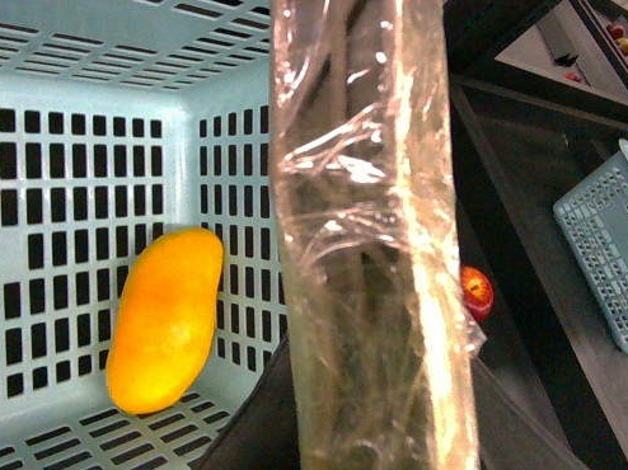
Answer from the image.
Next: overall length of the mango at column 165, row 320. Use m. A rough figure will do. 0.12 m or so.
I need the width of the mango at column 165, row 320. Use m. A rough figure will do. Around 0.06 m across.
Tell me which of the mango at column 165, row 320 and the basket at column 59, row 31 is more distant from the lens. The mango is further away.
